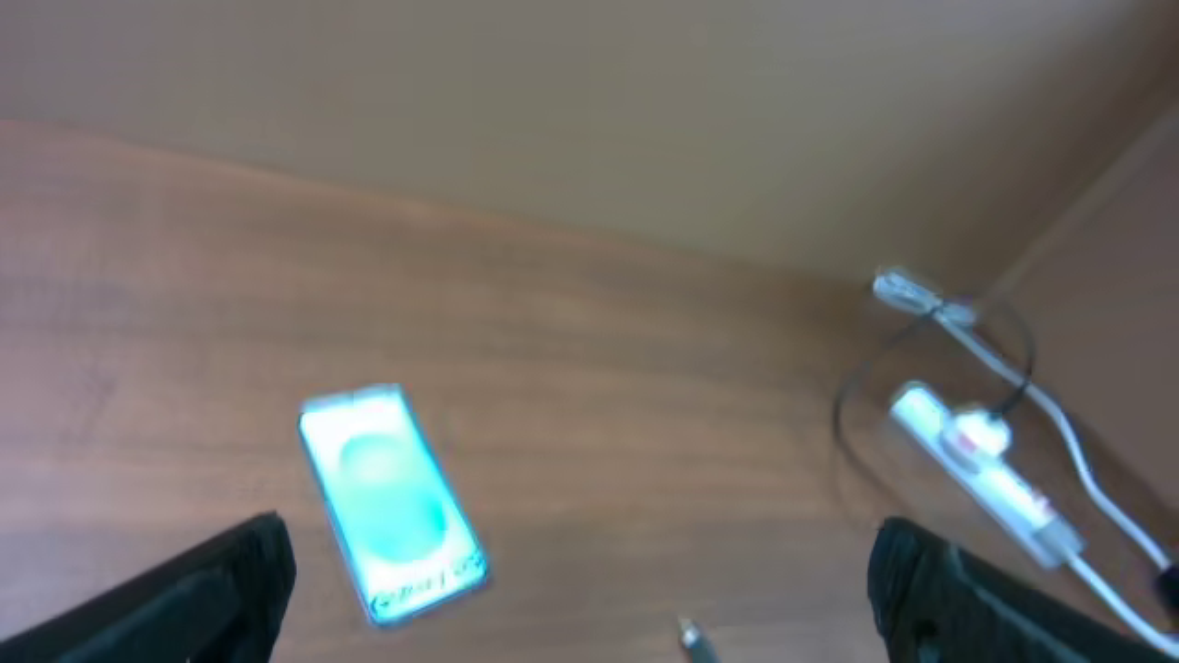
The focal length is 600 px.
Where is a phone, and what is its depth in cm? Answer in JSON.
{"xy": [411, 549], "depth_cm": 33.5}
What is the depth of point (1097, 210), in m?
0.86
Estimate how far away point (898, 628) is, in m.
0.09
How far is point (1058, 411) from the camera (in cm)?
82.8
